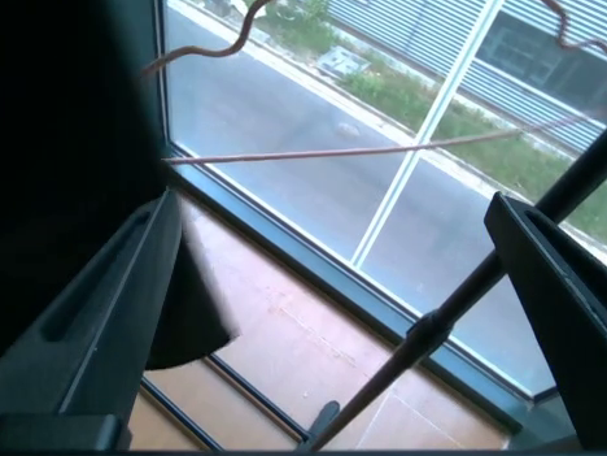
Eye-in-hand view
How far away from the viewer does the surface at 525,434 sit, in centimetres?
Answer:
113.4 centimetres
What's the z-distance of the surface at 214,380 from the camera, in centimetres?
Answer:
109.9 centimetres
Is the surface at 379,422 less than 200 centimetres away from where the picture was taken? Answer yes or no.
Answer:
Yes
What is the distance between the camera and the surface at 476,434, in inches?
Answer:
46.6 inches
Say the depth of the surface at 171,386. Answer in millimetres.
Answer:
1065 millimetres
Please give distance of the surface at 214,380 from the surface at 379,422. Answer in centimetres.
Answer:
46.1 centimetres
